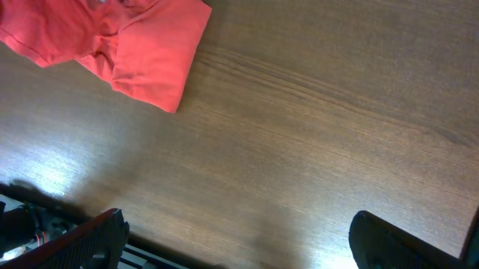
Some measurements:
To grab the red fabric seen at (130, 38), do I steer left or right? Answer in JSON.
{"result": "left"}
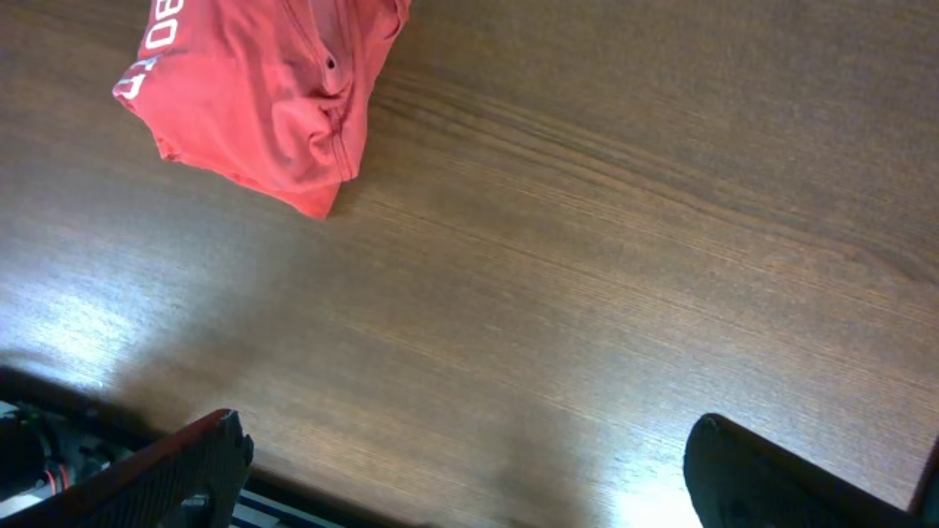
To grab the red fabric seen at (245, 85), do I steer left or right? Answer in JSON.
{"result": "left"}
